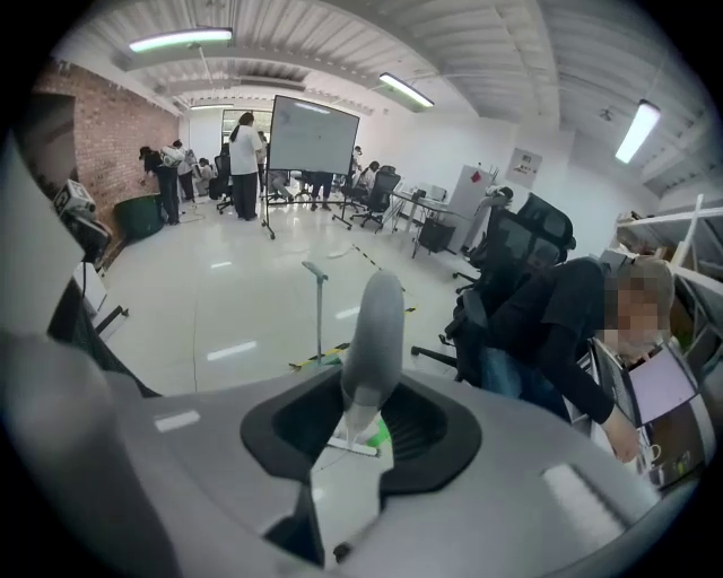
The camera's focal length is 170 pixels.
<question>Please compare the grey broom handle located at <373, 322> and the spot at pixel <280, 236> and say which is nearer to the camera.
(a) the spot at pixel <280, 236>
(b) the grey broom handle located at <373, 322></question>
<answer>b</answer>
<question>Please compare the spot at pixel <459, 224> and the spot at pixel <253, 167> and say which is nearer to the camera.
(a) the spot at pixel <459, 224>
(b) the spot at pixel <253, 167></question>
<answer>b</answer>
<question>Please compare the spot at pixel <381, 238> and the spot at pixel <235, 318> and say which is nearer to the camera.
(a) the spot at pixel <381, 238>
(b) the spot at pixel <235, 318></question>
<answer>b</answer>
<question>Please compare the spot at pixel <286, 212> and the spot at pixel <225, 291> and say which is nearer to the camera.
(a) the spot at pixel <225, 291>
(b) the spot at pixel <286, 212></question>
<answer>a</answer>
